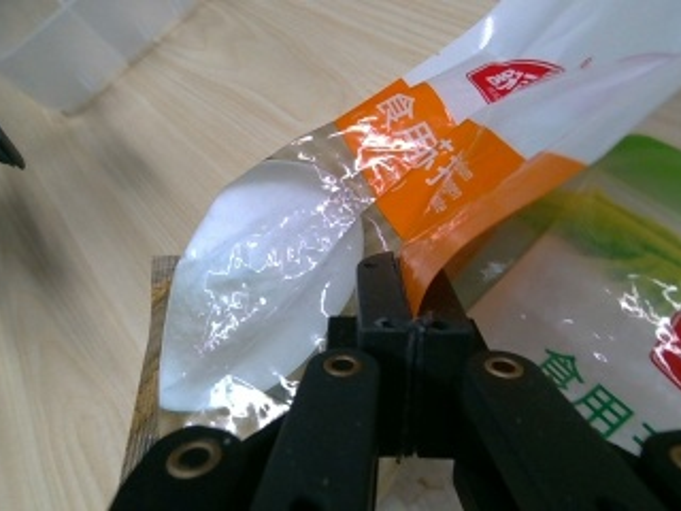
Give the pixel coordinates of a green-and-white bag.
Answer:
(665, 309)

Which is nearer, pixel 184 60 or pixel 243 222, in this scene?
pixel 243 222

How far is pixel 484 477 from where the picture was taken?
6.3 cm

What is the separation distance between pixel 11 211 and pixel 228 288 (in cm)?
22.1

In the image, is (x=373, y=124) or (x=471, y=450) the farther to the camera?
(x=373, y=124)

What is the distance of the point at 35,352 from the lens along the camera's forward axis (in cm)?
21.9

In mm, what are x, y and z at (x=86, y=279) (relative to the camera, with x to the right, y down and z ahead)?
(-126, 12, 230)

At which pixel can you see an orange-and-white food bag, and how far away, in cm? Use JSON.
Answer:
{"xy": [430, 150], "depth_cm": 14.9}

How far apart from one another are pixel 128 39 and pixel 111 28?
0.042 ft

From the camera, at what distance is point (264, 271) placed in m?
0.142

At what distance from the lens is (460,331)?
0.074m

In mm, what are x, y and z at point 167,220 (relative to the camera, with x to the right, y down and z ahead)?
(-85, -17, 229)

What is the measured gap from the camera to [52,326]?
224 mm

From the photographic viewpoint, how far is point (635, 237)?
0.138 metres

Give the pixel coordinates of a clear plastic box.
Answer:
[58, 41]

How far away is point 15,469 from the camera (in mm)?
191

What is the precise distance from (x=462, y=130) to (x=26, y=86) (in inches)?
10.83

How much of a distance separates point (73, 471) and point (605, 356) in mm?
194

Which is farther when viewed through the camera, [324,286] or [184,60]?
[184,60]

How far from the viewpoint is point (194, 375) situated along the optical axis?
0.138 meters
